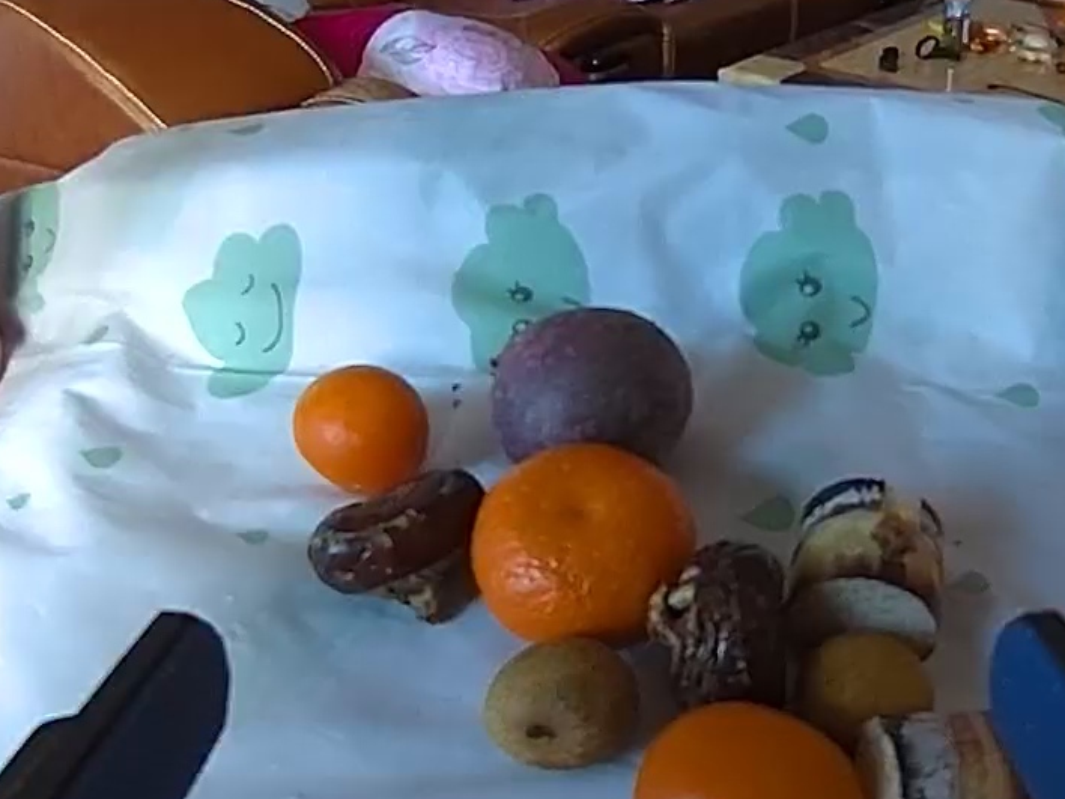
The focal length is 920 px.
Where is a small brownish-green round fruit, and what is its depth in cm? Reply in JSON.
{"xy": [560, 704], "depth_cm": 16.1}
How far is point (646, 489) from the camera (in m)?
0.191
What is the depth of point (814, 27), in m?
2.824
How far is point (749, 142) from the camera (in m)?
0.294
